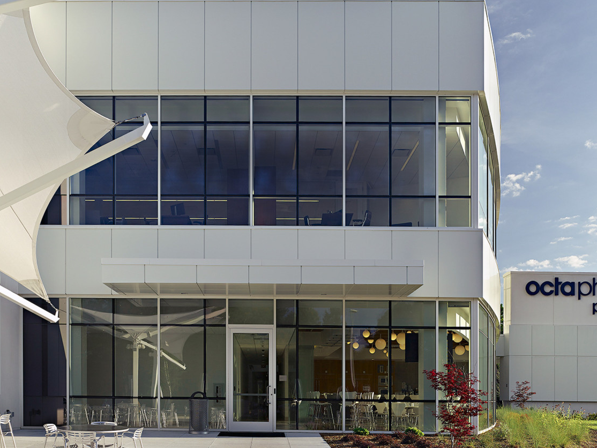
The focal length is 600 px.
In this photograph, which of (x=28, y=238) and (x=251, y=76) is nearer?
(x=28, y=238)

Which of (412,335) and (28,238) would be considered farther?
(412,335)

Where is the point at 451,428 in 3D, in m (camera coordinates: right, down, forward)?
(3.45, 4.61, 13.27)

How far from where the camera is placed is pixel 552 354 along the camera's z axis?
2549 centimetres

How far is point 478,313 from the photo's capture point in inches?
659

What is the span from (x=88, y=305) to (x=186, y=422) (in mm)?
4185

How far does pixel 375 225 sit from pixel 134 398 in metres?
8.03

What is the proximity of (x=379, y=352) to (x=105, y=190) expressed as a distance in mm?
8710

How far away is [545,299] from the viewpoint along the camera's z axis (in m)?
26.7

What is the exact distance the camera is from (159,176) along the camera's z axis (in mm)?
16913

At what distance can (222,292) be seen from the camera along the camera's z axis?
1644 cm

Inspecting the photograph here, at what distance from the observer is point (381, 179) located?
16.6 metres

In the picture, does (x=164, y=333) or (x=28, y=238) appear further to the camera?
(x=164, y=333)

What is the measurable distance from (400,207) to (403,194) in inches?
14.4

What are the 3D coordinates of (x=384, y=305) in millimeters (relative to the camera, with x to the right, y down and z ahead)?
(2366, 2230, 16399)

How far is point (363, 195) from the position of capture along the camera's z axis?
1656 cm

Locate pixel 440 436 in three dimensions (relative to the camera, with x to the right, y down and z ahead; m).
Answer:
(3.66, 5.47, 15.14)

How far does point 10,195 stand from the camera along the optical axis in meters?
7.23

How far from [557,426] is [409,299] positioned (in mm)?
5146

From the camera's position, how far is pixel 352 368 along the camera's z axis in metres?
16.2

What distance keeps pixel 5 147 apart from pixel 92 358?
9923 millimetres
